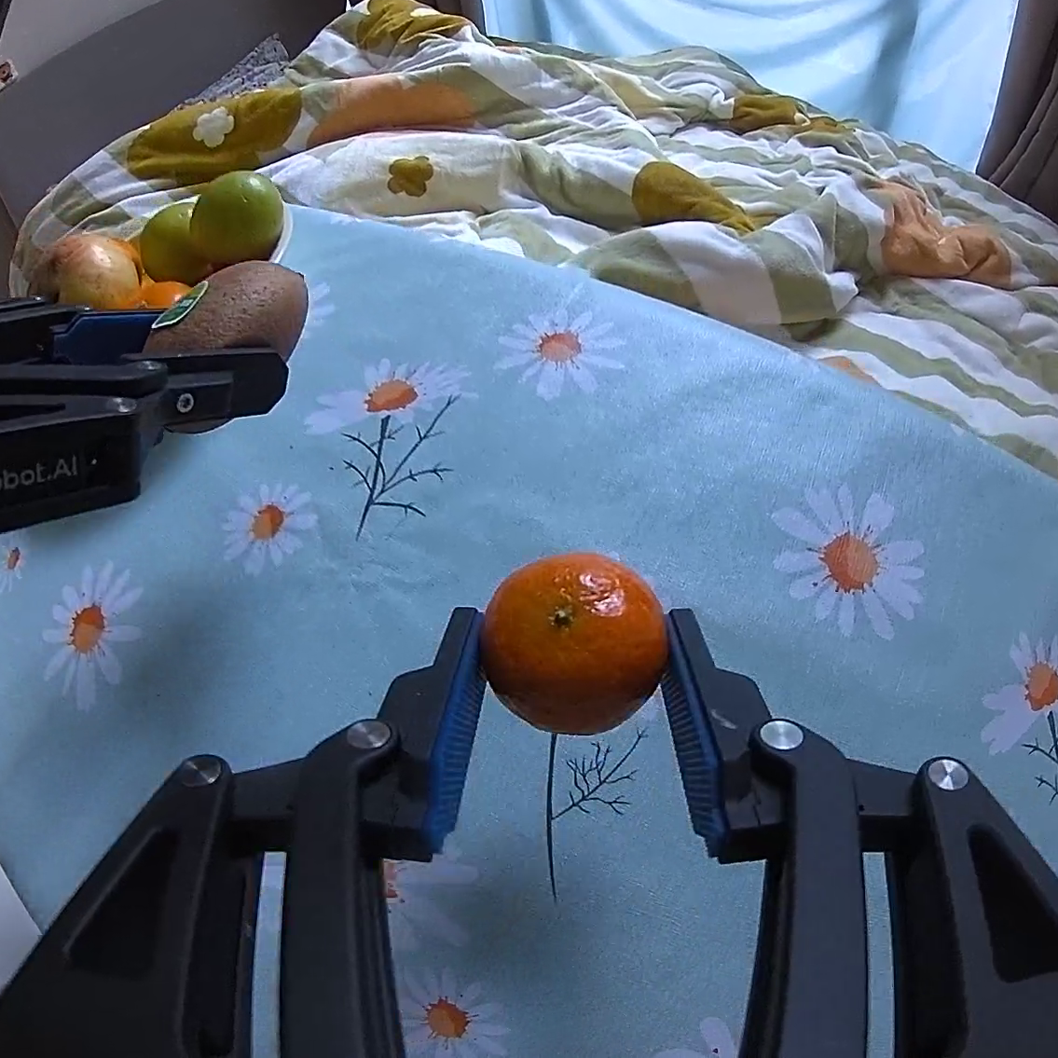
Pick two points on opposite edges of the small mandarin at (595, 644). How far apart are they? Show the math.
Real size: about 3.6 cm
Opposite edges: (480, 644), (668, 644)
Size in the image = 668 - 480 = 188 px
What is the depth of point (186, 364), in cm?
12.0
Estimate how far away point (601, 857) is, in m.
0.136
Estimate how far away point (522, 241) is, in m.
0.569
